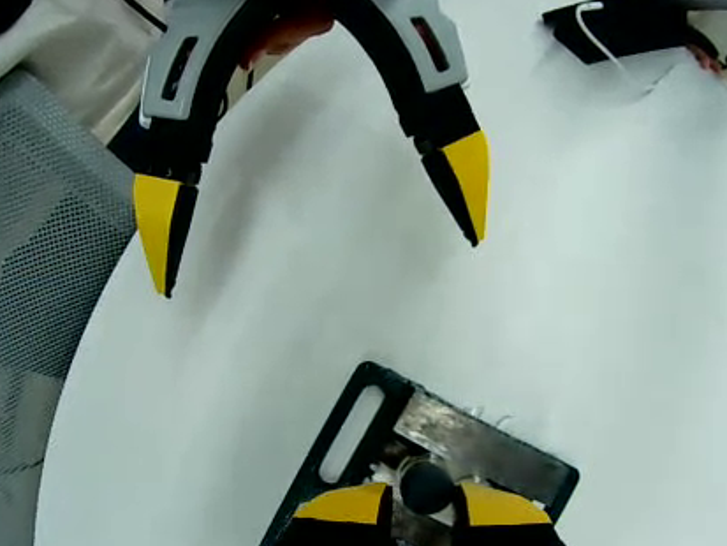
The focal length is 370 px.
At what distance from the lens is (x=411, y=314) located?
0.20m

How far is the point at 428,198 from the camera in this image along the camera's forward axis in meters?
0.22

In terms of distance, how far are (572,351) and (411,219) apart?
4.78 inches

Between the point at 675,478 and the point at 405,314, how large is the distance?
21.1 cm

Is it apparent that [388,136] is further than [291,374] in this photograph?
Yes

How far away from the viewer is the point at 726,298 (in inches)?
7.19

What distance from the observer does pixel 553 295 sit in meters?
0.20

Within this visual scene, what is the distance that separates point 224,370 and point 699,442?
311 mm

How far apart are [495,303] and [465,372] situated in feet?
0.14

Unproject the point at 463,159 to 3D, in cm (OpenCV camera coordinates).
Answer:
(4.0, -4.7, 14.5)

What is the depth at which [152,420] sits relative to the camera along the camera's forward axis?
190mm

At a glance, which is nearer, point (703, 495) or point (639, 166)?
point (703, 495)

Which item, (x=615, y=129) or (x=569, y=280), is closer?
(x=569, y=280)

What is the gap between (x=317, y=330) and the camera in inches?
7.83

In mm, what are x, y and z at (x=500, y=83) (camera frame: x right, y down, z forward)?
(100, -149, 248)

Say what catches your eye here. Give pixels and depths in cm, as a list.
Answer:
- small dark rubber stopper (423,483): 11.1 cm

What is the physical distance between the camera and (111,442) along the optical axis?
0.19 meters

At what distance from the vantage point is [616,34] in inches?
9.37
